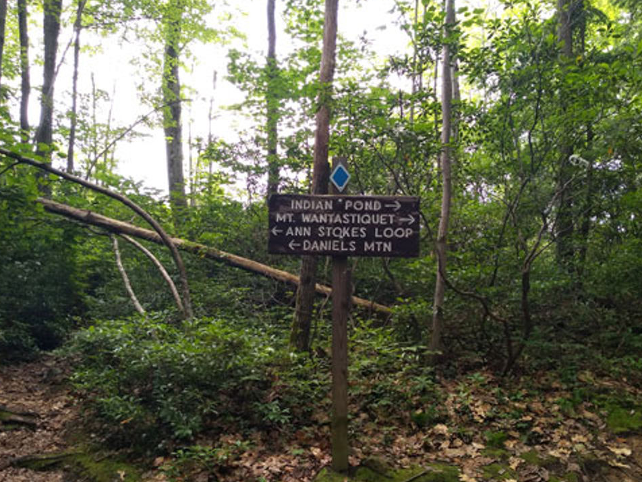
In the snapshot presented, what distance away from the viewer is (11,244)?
8.46 m

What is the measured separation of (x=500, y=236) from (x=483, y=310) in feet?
4.12

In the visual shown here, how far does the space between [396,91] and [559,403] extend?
7.21 meters

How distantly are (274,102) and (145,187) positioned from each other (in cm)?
449

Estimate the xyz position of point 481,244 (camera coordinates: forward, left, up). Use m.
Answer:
(7.37, -2.76, -0.06)

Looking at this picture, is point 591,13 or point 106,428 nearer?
point 106,428

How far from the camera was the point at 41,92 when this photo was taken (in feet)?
46.3

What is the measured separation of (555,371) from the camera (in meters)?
6.04

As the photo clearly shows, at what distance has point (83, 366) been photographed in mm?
6563

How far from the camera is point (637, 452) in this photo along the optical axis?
4.46 m

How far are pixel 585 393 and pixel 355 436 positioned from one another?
3077mm

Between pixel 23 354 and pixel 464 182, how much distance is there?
353 inches

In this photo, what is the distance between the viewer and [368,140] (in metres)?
6.51

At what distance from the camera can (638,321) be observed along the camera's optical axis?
21.9ft

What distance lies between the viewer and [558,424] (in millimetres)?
4954

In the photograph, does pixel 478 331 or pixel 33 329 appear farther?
pixel 33 329

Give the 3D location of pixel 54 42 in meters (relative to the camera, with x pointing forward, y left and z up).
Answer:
(14.06, 8.32, 6.15)

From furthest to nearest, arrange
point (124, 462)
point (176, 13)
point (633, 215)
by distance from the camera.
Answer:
1. point (176, 13)
2. point (633, 215)
3. point (124, 462)

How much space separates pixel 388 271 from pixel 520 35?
13.0ft

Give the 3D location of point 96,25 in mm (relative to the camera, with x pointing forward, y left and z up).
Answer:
(15881, 7895, 7544)

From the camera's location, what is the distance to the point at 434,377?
5971 millimetres

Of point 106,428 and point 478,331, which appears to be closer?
point 106,428

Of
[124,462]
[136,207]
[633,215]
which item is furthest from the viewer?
[136,207]
